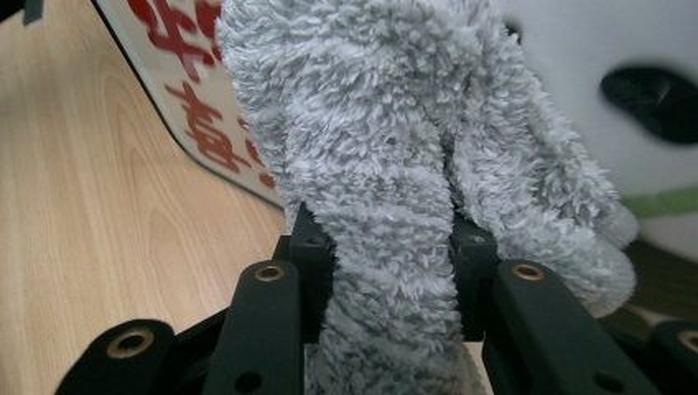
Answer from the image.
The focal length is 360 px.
Query: Estimate the distance from the camera to the cloth seen at (387,198). Answer in a sentence.
Result: I'd estimate 7.5 cm.
Query: Depth reading at the point at (254,162)? Answer in a sentence.
Result: It's about 18.7 cm away.
Query: Check: the point at (479,334) nearer than 10 cm to camera?
Result: yes
